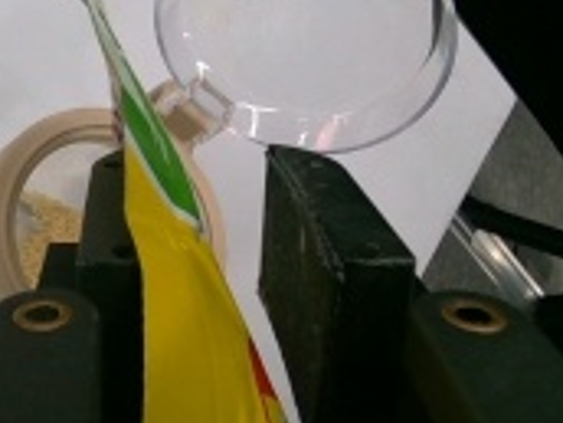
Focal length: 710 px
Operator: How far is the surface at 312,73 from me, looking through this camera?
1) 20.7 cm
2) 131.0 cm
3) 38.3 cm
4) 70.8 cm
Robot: 1) 20.7 cm
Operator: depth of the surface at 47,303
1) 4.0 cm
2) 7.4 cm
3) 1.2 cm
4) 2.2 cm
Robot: 2) 7.4 cm
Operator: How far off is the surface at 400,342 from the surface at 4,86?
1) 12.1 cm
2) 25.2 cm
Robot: 2) 25.2 cm
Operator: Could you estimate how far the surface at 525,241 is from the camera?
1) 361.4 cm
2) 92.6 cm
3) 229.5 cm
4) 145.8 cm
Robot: 4) 145.8 cm
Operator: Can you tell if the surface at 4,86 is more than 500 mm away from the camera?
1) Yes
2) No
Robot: 2) No
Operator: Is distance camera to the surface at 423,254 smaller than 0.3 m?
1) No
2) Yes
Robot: 1) No
